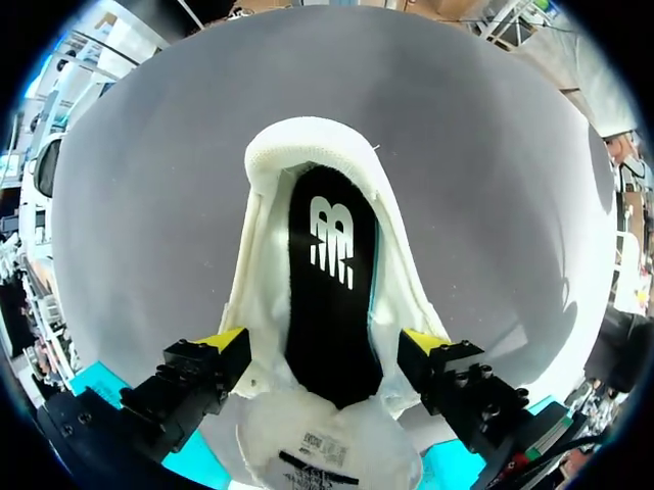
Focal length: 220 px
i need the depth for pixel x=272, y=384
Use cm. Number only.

11.3

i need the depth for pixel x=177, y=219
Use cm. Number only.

18.7

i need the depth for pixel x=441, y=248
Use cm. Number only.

17.4

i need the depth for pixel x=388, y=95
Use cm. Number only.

15.9

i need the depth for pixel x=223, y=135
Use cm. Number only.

17.3

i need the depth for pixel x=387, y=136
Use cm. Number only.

16.5

